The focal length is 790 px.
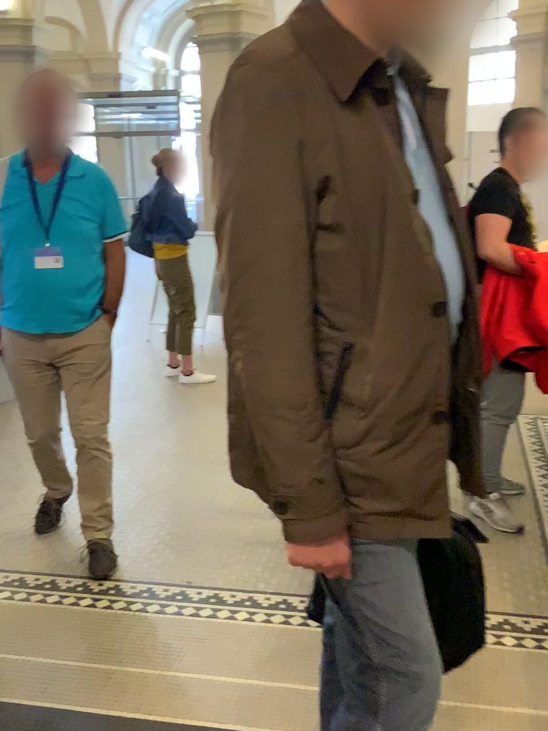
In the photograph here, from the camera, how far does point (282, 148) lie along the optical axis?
113 cm

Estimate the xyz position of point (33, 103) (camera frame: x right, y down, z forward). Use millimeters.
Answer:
(-836, -911, 2793)

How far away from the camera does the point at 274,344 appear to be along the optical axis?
3.80ft

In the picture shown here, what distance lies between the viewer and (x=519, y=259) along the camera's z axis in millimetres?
3171

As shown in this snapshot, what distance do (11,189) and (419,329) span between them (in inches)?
82.5

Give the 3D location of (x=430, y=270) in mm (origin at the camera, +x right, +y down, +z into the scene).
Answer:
(239, -145, 1202)

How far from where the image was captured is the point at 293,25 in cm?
120

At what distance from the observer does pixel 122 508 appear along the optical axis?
11.7ft

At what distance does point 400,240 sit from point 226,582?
1963mm

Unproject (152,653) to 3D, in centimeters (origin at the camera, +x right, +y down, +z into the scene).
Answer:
(-38, 89, 245)

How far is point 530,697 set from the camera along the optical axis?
2.17m

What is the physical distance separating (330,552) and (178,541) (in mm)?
2075

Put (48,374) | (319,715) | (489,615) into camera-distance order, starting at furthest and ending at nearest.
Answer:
1. (48,374)
2. (489,615)
3. (319,715)

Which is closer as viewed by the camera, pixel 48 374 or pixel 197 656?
pixel 197 656

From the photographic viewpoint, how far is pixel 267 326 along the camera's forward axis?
3.79 ft

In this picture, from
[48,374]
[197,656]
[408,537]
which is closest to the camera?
[408,537]

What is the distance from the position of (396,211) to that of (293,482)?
1.44ft

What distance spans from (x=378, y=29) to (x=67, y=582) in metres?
2.33

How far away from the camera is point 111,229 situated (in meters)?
2.93

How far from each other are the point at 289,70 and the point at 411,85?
0.25 metres

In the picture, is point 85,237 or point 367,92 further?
point 85,237

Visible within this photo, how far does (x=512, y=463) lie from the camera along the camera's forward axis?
391 cm

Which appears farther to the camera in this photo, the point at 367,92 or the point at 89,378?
the point at 89,378
